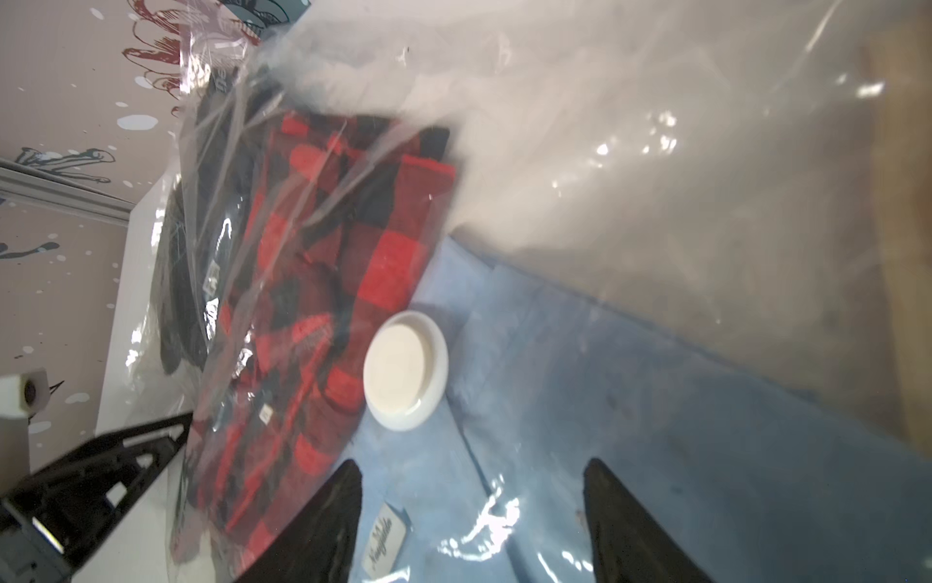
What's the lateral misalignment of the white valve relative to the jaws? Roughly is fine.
Something like 1 inch left.
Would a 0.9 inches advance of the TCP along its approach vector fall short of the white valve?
Yep
